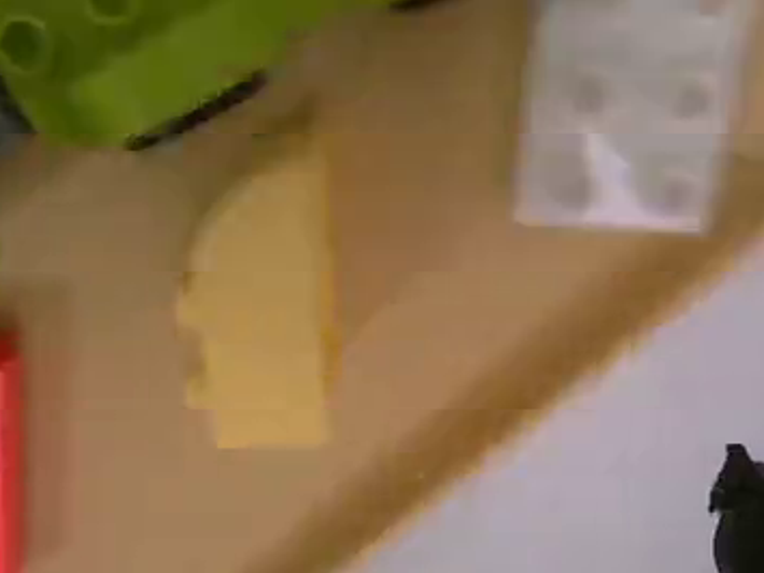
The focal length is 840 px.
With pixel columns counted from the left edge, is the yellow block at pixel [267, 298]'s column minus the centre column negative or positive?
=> negative
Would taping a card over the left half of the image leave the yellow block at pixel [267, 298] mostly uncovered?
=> no
